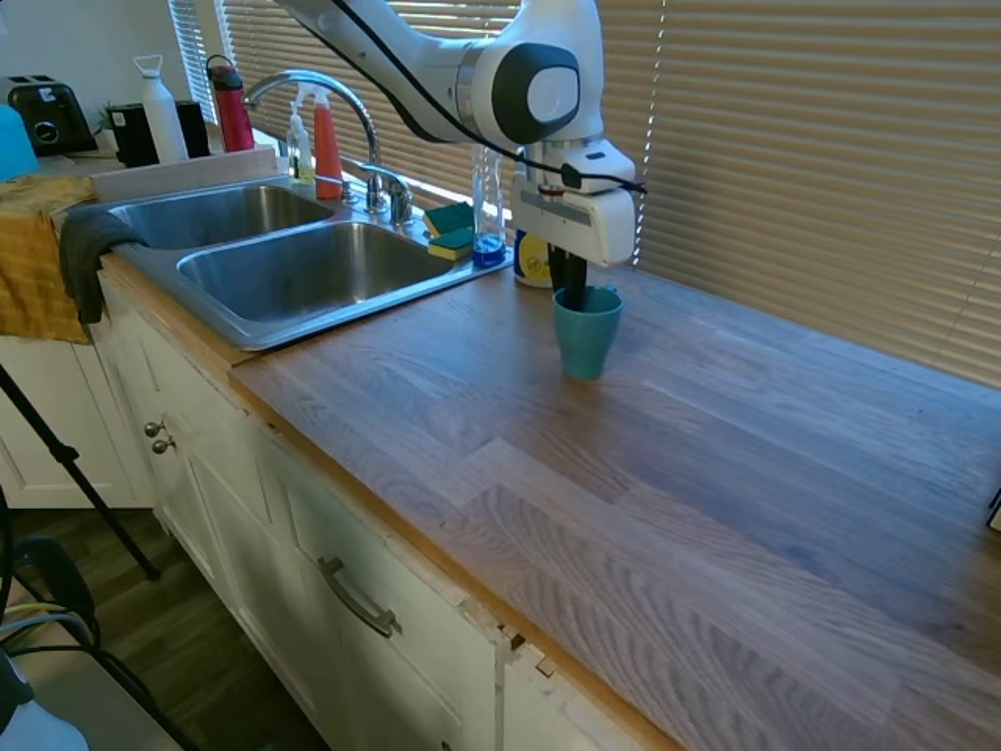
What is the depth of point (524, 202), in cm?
74.3
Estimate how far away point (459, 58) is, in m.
0.55
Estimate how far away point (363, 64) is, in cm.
54.9
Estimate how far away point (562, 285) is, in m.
0.75
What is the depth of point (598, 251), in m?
0.64
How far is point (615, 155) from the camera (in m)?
0.63
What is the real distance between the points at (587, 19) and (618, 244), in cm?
21.0
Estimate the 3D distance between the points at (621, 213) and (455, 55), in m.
0.21
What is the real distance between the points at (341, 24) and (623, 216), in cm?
30.7
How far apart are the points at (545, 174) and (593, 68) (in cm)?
10.9
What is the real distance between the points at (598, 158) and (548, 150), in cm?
5.2
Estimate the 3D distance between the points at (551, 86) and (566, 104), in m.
0.03
